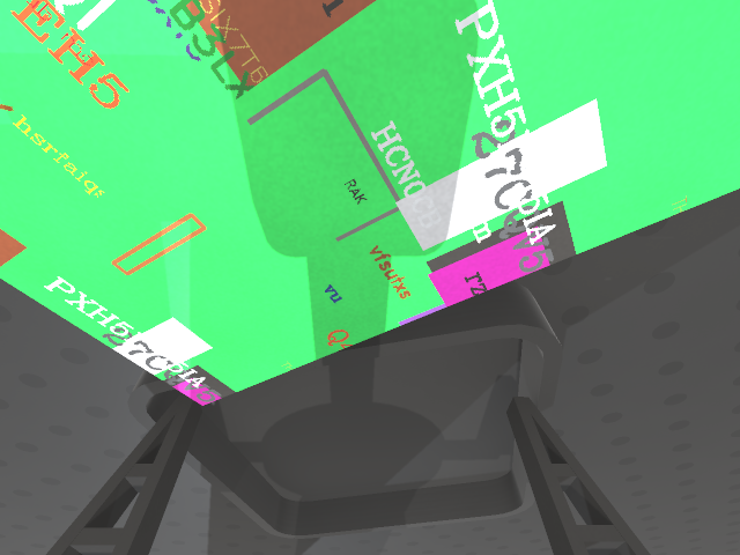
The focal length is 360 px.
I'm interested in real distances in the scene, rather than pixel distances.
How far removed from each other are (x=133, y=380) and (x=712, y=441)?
0.821ft

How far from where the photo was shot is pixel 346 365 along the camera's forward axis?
0.401 feet

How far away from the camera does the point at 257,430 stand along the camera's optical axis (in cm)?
14.7

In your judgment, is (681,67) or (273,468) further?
(273,468)

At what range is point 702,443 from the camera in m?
0.17

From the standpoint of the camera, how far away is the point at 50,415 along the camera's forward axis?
141 millimetres

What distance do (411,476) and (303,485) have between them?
5.3 centimetres

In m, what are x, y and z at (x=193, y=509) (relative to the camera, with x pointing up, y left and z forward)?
(-0.129, 0.098, 0.203)

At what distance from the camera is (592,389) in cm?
14.1

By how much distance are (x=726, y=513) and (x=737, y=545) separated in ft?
0.28

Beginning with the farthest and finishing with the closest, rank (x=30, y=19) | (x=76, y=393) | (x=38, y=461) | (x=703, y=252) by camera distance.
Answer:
(x=38, y=461), (x=76, y=393), (x=703, y=252), (x=30, y=19)

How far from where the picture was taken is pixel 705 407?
0.15m

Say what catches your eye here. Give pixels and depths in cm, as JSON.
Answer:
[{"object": "tray", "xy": [382, 424], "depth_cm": 14.7}]

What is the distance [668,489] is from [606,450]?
0.245 feet

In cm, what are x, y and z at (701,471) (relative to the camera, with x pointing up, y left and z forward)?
(-10.1, -17.3, 19.1)

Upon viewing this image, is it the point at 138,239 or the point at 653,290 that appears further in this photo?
the point at 653,290

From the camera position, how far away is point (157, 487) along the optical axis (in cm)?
9.1

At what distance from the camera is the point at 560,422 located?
156mm
